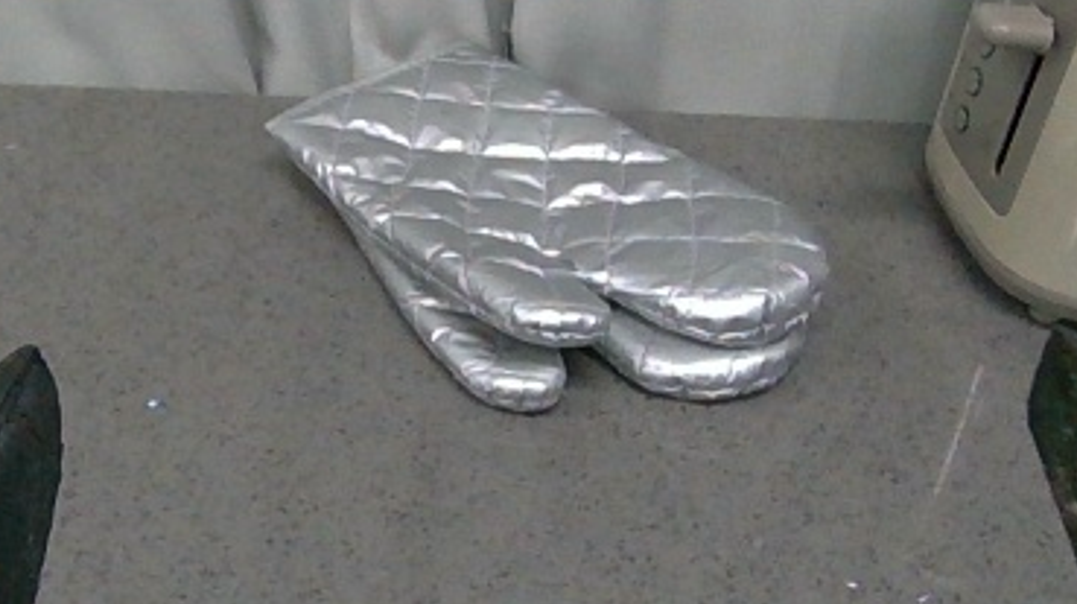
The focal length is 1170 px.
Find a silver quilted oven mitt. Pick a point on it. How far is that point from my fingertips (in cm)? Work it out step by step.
Where the fingertips would meet: at (540, 371), depth ≈ 10.2 cm
Silver quilted oven mitt: at (503, 202), depth ≈ 56.6 cm
Forward = object depth − fingertip depth = 56.6 − 10.2 = 46.4 cm
Right of the fingertips ≈ 2.9 cm
Down from the fingertips ≈ 0.2 cm
Total distance = √(forward² + right² + down²) = √(46.4² + 2.9² + 0.2²) = 46.5 cm
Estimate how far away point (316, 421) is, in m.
0.484
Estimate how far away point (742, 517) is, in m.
0.446
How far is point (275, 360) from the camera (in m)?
0.515
